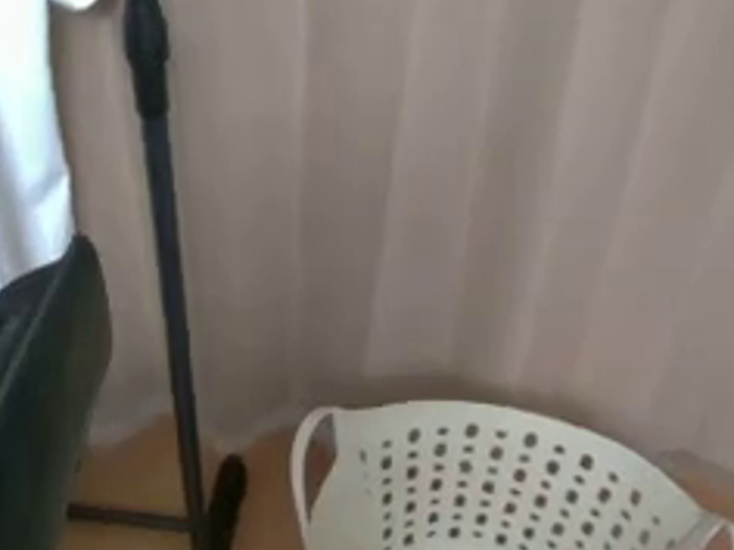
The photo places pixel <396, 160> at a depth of 110.7 centimetres.
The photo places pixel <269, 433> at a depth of 145.1 centimetres.
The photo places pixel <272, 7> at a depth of 100.0 centimetres.
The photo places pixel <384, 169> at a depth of 111.5 centimetres.
